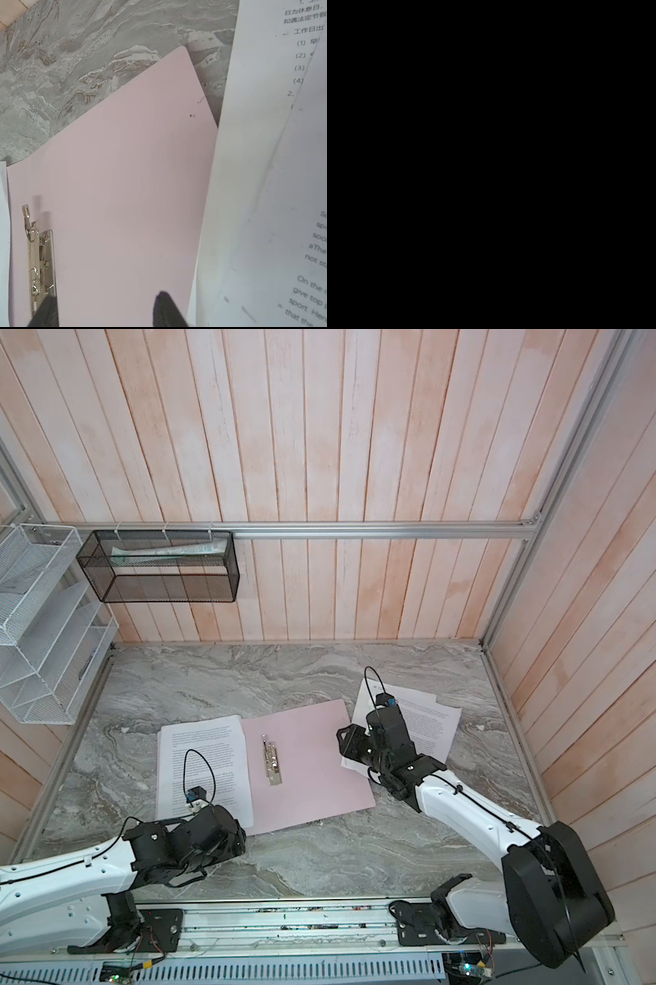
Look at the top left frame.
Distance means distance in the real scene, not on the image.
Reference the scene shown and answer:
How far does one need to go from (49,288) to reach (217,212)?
18.6cm

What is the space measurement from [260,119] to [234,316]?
0.13 meters

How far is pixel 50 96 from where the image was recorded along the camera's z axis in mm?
336

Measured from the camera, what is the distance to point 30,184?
308 mm

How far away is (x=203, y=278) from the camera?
205 millimetres

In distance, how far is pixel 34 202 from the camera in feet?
0.97

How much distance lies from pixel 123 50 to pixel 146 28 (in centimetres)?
3.3

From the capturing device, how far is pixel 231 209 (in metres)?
0.21

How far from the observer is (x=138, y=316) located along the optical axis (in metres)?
0.21

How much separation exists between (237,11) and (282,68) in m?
0.07

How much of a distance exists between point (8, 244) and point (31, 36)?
31.6 centimetres

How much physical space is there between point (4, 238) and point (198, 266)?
25.3 centimetres

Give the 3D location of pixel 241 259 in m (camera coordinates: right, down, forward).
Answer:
(0.051, 0.063, 0.200)

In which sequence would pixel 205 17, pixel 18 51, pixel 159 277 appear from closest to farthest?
pixel 159 277, pixel 205 17, pixel 18 51

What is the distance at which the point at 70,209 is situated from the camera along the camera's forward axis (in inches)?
10.64

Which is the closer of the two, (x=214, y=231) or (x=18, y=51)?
(x=214, y=231)

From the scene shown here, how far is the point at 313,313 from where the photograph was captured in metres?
0.18

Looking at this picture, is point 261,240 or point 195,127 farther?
point 195,127

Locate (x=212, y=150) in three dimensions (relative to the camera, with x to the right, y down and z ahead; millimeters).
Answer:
(36, -10, 226)

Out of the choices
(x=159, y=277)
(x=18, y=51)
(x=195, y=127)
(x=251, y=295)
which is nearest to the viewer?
(x=251, y=295)

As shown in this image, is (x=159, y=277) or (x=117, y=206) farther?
(x=117, y=206)

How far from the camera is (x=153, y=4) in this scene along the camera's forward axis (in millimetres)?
294

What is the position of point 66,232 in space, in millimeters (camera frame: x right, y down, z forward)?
(-105, 70, 264)
